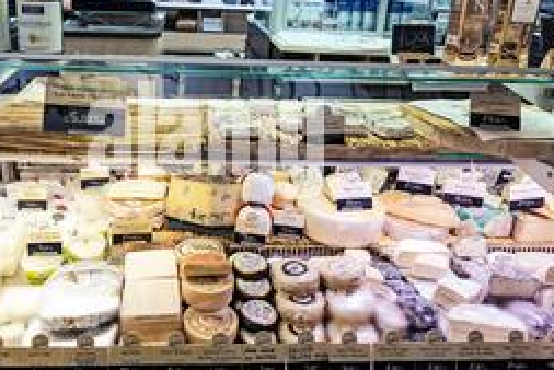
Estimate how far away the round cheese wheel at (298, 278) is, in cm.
138.6
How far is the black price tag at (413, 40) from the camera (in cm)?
136.3
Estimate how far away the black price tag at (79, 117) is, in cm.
123.5
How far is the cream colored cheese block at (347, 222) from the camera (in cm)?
156.4
